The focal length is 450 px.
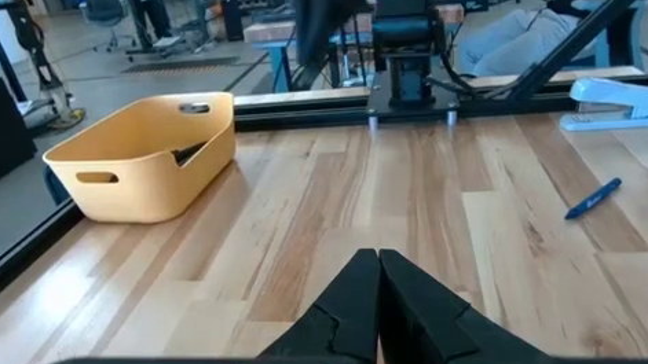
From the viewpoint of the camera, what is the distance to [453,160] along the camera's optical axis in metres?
0.50

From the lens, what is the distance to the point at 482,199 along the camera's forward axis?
1.385 ft

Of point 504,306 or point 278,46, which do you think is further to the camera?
point 278,46

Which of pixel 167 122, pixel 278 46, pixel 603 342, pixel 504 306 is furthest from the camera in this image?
pixel 278 46

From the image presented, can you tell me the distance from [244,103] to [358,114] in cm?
19.6

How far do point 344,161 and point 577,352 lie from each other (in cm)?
33.3

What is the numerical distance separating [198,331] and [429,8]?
1.525 ft

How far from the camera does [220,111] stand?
0.59m

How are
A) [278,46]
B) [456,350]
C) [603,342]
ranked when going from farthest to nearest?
[278,46], [603,342], [456,350]

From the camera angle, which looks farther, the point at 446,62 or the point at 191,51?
the point at 191,51

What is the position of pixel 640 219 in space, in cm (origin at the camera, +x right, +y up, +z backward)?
(26.7, -3.1, -36.2)

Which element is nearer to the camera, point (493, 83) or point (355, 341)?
point (355, 341)

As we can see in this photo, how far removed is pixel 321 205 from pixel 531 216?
0.656ft

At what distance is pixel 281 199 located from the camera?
0.48m

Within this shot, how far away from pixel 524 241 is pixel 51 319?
0.39 m

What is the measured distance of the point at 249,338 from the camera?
0.31 metres

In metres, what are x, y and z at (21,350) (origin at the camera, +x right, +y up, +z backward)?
(-0.222, -0.124, -0.330)

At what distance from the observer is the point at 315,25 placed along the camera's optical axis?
1.247ft

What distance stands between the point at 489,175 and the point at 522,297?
0.606ft

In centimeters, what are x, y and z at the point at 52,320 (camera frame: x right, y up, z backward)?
(-21.4, -11.0, -35.5)

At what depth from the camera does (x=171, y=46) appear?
4.93 metres

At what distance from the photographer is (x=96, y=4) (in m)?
4.79

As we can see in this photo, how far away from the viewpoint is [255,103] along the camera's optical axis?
716 mm
